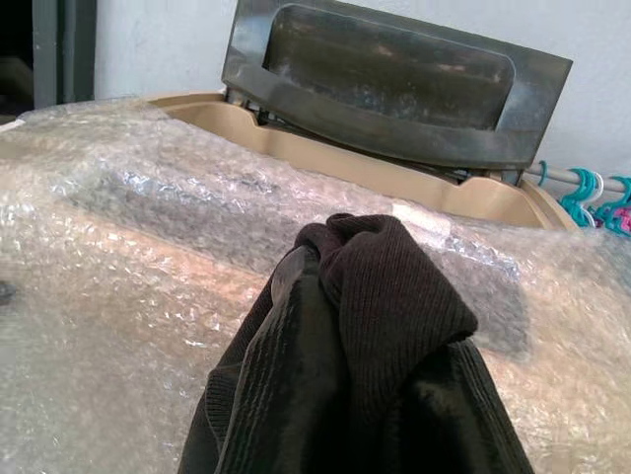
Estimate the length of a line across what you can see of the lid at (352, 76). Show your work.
Actual span ≈ 42.8 cm
Edge pixels: (229, 46), (546, 124)
Apparent span = √((546 - 229)² + (124 - 46)²) = 326 px
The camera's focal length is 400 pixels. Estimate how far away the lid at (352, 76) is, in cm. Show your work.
Distance from the camera = focal length × actual span / apparent span = 400 × 42.8 / 326 = 52.5 cm
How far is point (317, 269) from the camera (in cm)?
7.4
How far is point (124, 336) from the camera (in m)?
0.23
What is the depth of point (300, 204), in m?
0.26
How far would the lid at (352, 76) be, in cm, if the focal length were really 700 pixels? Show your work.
Distance from the camera = focal length × actual span / apparent span = 700 × 42.8 / 326 = 91.9 cm
